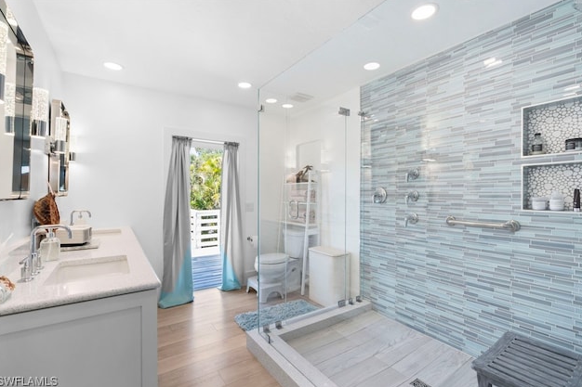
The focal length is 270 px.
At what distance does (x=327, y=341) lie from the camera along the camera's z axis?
88.1 inches

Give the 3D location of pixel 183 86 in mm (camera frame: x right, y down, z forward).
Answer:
(-1199, -1195, 3045)

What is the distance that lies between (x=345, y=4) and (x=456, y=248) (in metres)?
1.96

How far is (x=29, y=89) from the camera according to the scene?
1.46m

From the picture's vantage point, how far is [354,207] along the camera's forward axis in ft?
9.26

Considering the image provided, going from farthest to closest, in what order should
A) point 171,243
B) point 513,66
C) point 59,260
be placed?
point 171,243, point 513,66, point 59,260

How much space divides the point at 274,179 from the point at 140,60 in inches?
63.1

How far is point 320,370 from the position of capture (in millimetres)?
1851

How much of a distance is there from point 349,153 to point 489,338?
6.13ft

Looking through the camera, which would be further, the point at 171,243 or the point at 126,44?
the point at 171,243

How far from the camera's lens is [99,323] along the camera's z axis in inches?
44.1

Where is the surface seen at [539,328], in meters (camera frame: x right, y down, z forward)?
(1.60, 0.87, 1.74)

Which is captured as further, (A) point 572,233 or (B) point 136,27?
(B) point 136,27

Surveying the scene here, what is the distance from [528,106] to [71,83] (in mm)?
3899

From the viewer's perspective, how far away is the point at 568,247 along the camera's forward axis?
1.63 metres

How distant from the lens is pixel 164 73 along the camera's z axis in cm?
270

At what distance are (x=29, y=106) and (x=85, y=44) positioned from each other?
1.06 meters

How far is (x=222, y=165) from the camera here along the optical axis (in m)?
3.65

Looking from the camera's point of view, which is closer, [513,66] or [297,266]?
[513,66]

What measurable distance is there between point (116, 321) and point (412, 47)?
2605mm

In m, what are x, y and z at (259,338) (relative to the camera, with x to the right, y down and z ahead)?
(-0.25, 1.17, 2.18)

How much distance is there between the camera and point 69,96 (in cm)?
271

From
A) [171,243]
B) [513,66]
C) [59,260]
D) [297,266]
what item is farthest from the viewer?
[171,243]
